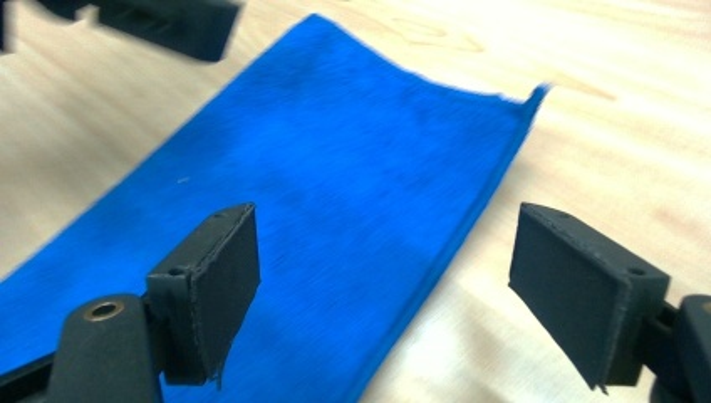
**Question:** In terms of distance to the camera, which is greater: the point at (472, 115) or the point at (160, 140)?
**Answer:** the point at (160, 140)

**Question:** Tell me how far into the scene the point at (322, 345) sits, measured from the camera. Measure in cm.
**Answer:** 13.6cm

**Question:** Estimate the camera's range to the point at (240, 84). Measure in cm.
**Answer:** 19.8cm

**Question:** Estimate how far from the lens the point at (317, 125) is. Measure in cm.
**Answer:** 18.5cm

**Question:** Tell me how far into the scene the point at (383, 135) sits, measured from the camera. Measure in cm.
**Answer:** 17.9cm

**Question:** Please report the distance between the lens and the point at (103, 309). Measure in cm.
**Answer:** 6.2cm

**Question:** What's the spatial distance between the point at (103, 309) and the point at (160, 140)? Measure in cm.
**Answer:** 16.3cm

